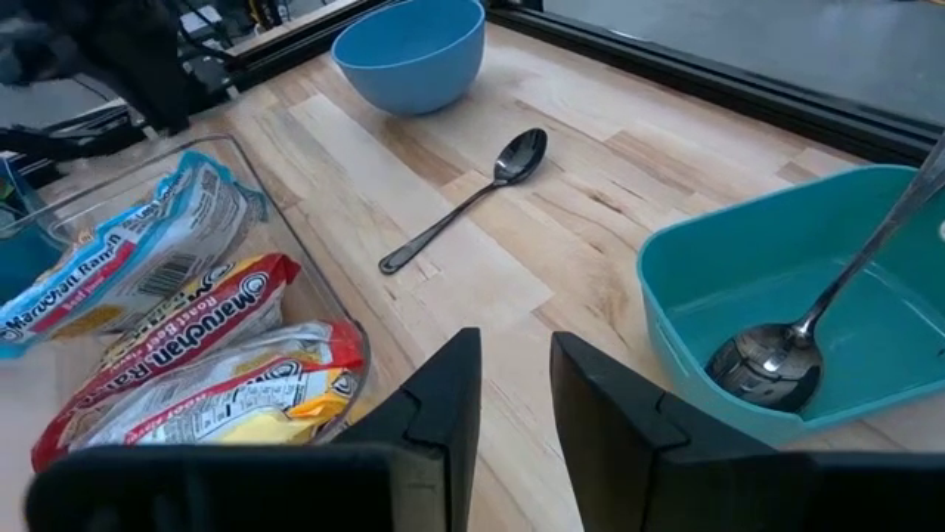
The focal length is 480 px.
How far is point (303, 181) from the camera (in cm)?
44.9
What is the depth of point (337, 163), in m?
0.456
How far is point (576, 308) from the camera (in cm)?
29.3
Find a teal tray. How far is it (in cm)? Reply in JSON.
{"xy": [693, 296], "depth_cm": 27.2}
